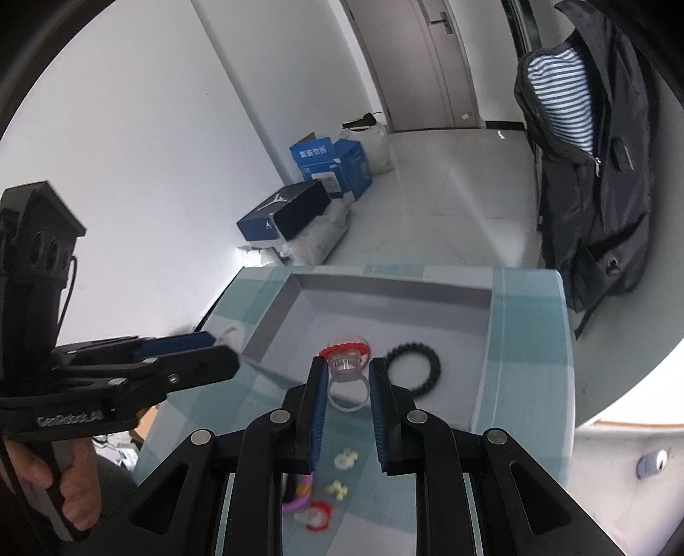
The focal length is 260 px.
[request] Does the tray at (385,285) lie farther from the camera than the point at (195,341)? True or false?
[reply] true
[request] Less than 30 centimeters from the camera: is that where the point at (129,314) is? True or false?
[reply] false
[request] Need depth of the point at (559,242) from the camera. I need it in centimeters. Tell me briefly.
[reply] The depth of the point at (559,242) is 28 centimeters.
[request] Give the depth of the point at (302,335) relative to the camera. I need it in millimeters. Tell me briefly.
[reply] Looking through the camera, the point at (302,335) is about 269 millimeters away.
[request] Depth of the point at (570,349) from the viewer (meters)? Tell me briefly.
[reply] The point at (570,349) sits 0.16 meters from the camera.
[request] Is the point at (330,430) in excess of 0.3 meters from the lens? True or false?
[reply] false
